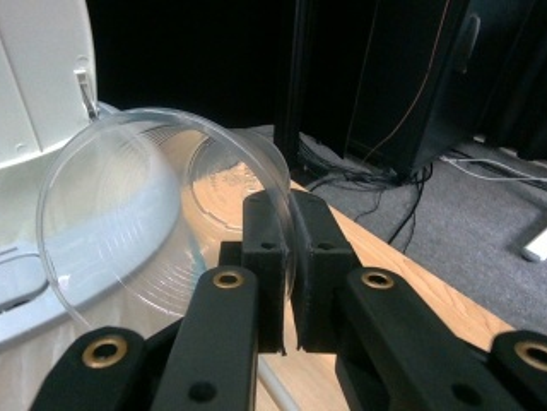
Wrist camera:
Prompt: For this image, determine the depth of the point at column 40, row 278. Report lengths in cm. Spell it out.
Response: thirteen centimetres

Prompt: For this image, determine the depth of the point at column 65, row 343. Report lengths in cm. Spell it out.
Response: thirteen centimetres

Prompt: For this image, determine the depth of the point at column 421, row 125. Report lengths in cm. Spell it out.
Response: one hundred forty-nine centimetres

Prompt: For this image, determine the depth of the point at column 2, row 113. Report lengths in cm. Spell it out.
Response: twenty-two centimetres

